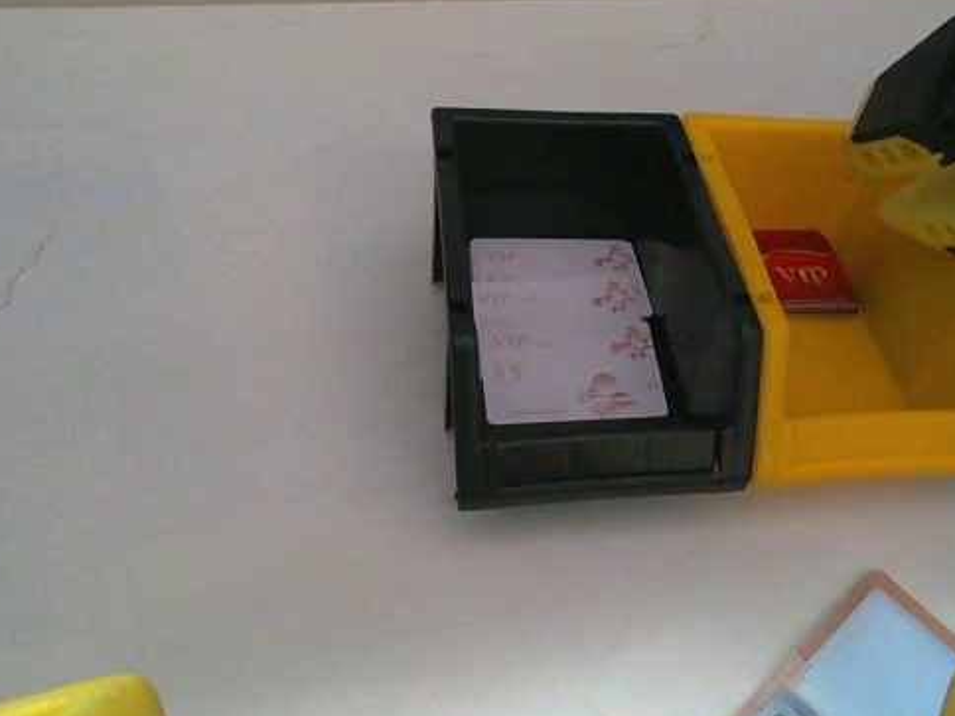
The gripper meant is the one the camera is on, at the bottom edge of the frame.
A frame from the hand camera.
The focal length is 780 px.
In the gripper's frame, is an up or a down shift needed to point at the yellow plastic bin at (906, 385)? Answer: down
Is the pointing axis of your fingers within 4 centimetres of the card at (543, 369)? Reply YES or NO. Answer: NO
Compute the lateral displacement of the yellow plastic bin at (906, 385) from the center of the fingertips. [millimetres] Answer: right: 177 millimetres
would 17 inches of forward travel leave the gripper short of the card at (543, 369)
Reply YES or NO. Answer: NO
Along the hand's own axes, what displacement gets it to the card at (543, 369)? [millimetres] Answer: left: 1 millimetre, down: 64 millimetres, forward: 270 millimetres
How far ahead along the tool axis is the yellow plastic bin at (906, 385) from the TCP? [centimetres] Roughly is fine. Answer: 28 centimetres
